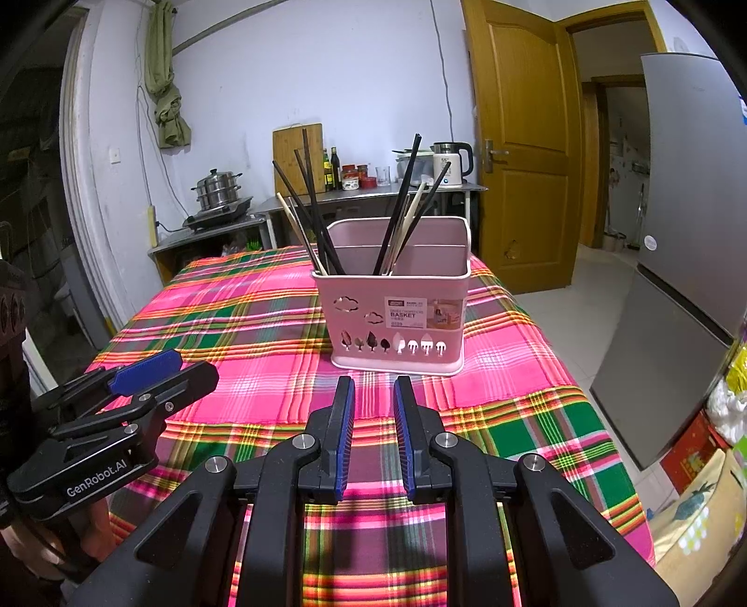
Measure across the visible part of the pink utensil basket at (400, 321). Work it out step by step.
Actual size ≈ 13.6 cm
Edge pixels: (319, 296), (466, 296)
Size in the image = 466 − 319 = 147 px
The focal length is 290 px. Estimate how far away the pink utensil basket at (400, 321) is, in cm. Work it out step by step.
Distance from the camera = focal length × actual size ÷ size in the image = 290 × 13.6 ÷ 147 = 26.8 cm
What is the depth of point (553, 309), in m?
1.57
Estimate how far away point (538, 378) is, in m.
0.25
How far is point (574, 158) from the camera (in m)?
1.28
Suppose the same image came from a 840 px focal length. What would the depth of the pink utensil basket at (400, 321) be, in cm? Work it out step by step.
Distance from the camera = focal length × actual size ÷ size in the image = 840 × 13.6 ÷ 147 = 77.7 cm
